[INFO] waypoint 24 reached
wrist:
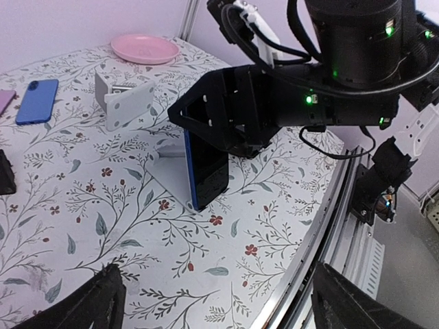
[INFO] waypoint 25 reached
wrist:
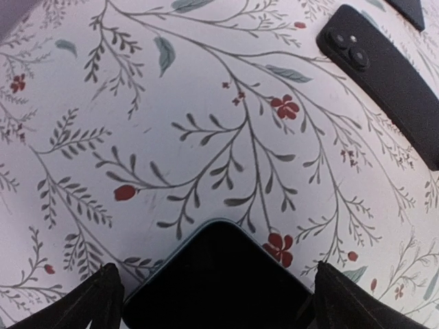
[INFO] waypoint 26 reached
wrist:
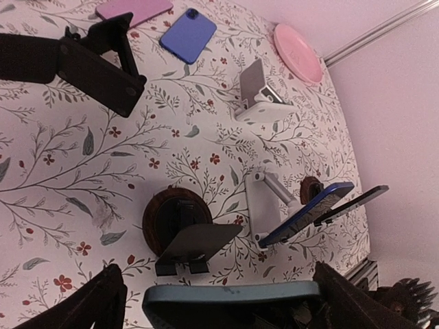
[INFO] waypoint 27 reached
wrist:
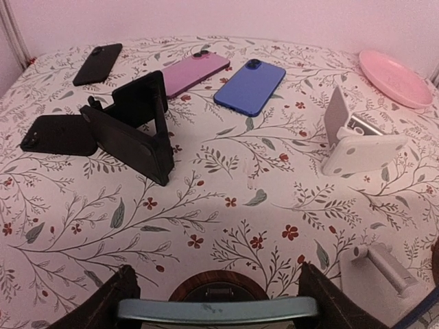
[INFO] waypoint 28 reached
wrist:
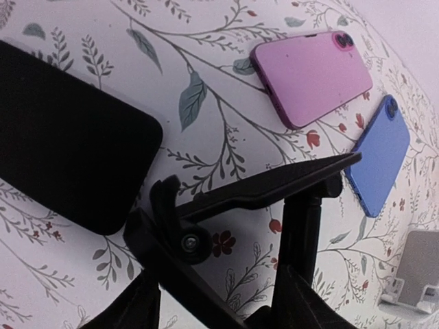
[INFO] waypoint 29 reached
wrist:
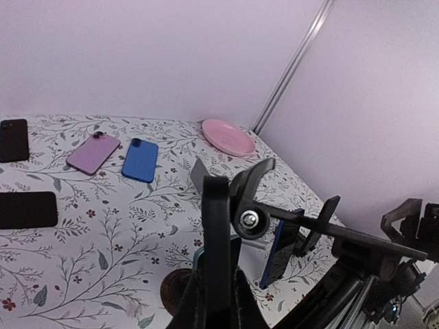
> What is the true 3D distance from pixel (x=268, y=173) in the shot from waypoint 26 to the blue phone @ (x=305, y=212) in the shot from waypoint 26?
10.7 cm
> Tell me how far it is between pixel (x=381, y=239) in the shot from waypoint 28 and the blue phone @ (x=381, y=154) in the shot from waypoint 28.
9.1 cm
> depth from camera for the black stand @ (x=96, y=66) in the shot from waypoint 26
20.6 cm
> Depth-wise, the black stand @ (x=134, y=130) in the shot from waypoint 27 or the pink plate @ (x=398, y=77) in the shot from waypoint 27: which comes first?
the black stand
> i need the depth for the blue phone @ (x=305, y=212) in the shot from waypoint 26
26.0 cm
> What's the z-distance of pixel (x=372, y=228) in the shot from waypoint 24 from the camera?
39.2 cm
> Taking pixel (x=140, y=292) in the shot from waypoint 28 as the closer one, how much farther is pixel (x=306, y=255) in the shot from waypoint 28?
3.4 cm
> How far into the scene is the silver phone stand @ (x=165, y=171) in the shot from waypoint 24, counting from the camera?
34.0 cm
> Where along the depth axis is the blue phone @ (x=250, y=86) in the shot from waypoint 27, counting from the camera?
34.3 cm
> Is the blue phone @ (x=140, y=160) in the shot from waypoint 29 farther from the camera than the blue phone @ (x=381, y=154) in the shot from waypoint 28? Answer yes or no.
yes
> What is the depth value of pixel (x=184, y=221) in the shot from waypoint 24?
29.7 cm
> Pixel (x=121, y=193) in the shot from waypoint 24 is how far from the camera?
29.4 cm
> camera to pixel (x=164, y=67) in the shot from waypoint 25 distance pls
11.7 cm
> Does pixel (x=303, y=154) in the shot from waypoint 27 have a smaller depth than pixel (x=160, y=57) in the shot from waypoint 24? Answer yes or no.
yes
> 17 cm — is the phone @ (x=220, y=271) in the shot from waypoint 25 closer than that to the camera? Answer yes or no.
yes
